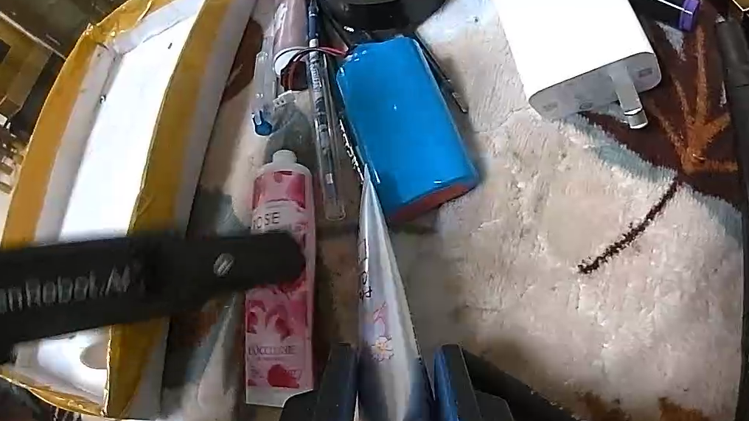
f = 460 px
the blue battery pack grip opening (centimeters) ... 3.5
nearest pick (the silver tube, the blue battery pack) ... silver tube
